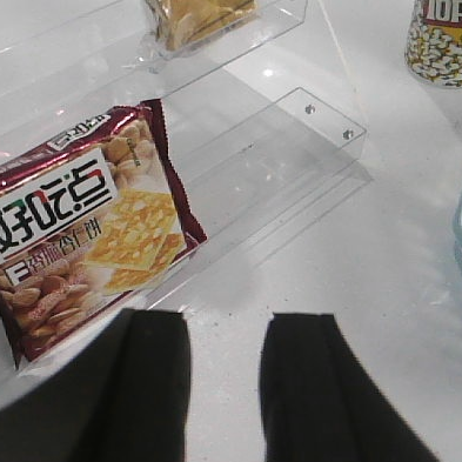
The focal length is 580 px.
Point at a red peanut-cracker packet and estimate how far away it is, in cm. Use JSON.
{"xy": [79, 223], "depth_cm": 33.6}
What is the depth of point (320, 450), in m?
0.075
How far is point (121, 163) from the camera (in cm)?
34.2
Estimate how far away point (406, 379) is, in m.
0.372
